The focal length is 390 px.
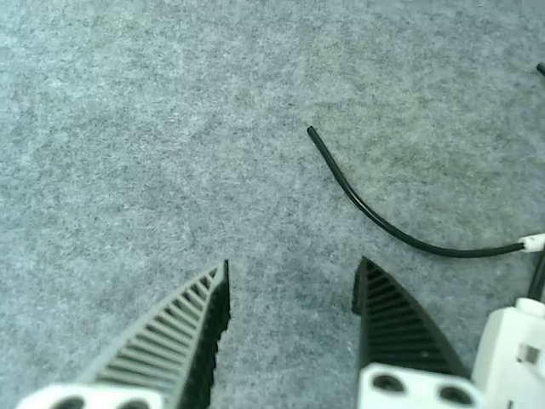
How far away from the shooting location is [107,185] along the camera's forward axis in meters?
0.190

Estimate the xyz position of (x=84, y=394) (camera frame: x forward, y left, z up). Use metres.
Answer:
(0.073, 0.034, -0.036)

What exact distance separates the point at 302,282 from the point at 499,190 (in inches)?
4.34

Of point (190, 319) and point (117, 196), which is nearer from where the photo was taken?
point (190, 319)

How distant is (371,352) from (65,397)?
0.218 ft

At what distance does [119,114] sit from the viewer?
20.1cm

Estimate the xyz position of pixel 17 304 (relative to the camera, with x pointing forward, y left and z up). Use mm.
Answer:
(175, 111, -46)

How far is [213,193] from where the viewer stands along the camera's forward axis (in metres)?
0.191

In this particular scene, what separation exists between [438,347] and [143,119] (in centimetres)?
16.9

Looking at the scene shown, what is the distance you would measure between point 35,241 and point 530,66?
10.63 inches

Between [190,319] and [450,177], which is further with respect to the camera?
[450,177]

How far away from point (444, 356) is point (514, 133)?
0.525 feet

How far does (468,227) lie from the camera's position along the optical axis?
191 millimetres

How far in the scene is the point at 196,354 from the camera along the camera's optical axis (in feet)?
0.291

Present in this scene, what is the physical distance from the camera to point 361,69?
0.211m

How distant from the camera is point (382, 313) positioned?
0.107 m

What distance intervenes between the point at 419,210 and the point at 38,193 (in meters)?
0.186

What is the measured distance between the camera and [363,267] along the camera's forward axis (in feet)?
0.421

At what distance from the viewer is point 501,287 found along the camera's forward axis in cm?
18.2

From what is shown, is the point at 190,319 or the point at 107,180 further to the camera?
the point at 107,180

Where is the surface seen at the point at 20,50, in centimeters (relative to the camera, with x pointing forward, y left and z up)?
(20.6, 13.0, 8.0)
